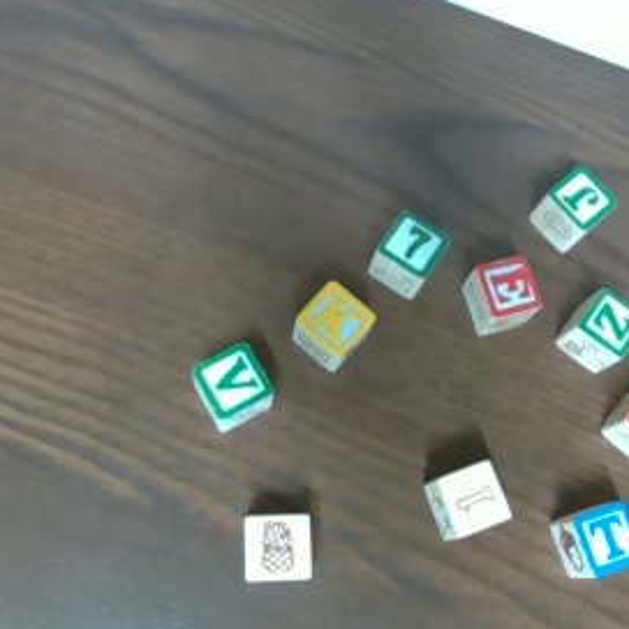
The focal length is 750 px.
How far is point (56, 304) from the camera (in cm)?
39.6
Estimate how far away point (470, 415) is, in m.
0.407
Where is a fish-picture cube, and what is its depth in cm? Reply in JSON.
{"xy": [412, 246], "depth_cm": 39.4}
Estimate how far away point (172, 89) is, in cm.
43.5
